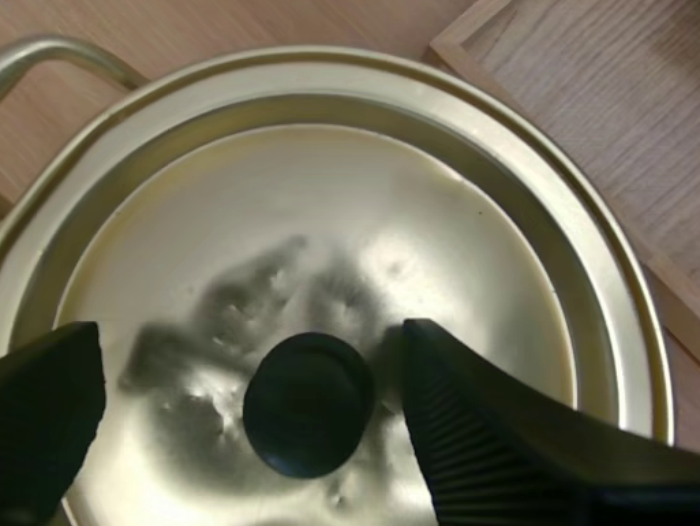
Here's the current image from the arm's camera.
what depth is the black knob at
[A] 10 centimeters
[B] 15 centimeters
A
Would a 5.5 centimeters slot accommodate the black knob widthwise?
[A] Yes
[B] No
A
